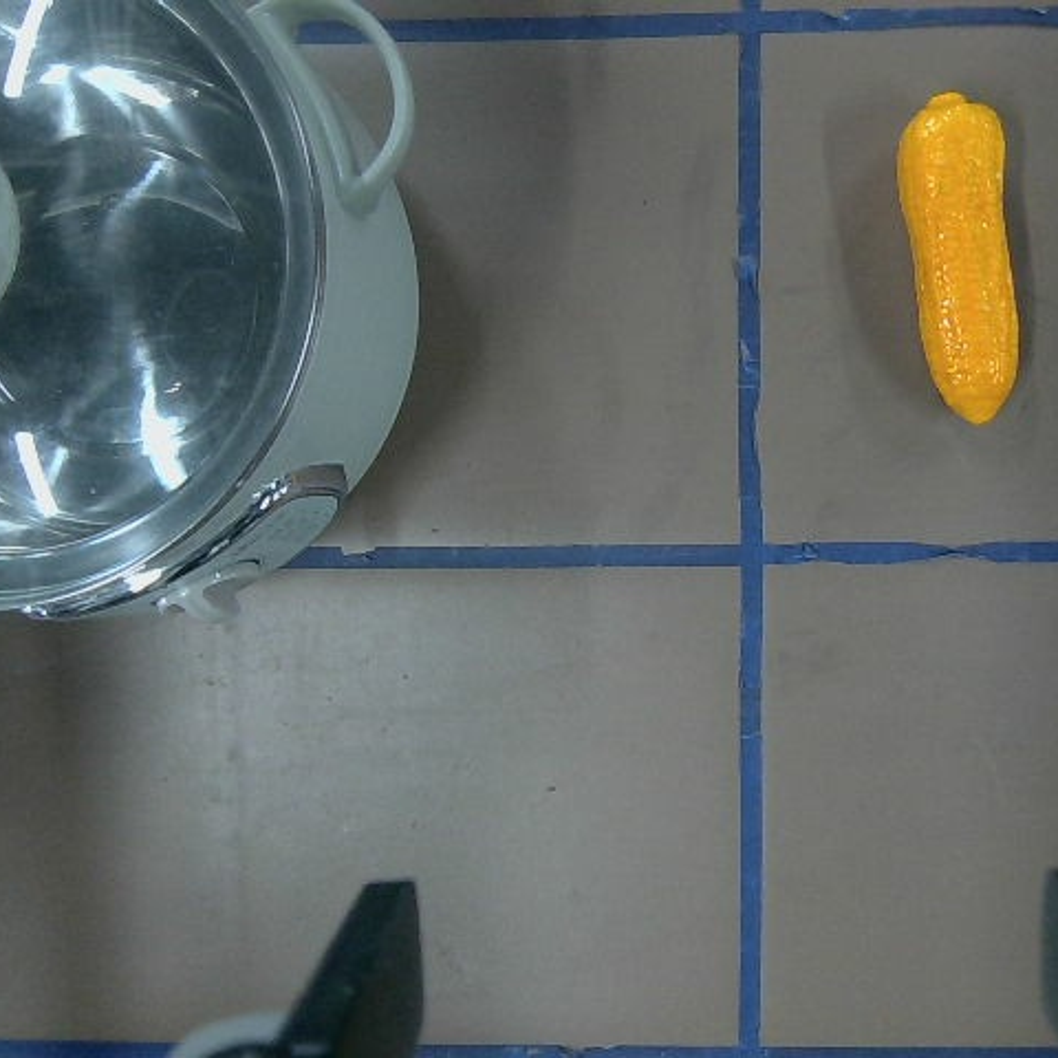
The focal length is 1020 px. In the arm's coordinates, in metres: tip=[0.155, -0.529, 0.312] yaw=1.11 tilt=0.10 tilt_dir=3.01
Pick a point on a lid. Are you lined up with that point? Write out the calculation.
Lid: at (62, 424)
Where the gripper would land: (700, 657)
Offset right in the image: about -0.228 m
Offset up in the image: about 0.101 m
Image right, in the arm's axes = (cos(yaw), sin(yaw)) = (cos(1.11), sin(1.11)) = (0.445, 0.896)
Image up, in the arm's axes = (-sin(yaw), cos(yaw)) = (-0.896, 0.445)
Move = offset right * image right + offset up * image up = -0.228 * (0.445, 0.896) + 0.101 * (-0.896, 0.445) = (-0.192, -0.159) m
Goal = tip + move = (0.155, -0.529) + (-0.192, -0.159) = (-0.037, -0.688) m
Length of the move = sqrt((-0.192)^2 + (-0.159)^2) = 0.249 m
Lined up (within 0.02 m)? 0.249 >= 0.02, so no
